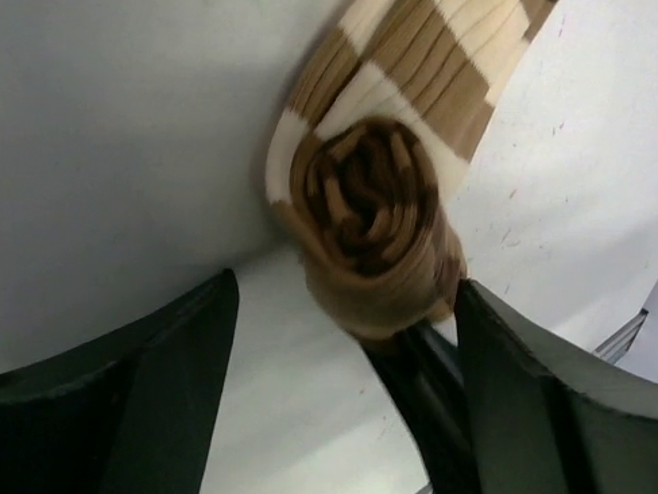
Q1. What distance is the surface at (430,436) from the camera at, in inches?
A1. 6.2 in

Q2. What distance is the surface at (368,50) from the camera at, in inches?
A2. 5.2 in

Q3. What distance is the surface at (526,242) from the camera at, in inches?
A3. 11.4 in

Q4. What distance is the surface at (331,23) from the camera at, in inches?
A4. 5.2 in

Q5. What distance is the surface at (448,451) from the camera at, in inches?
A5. 6.1 in

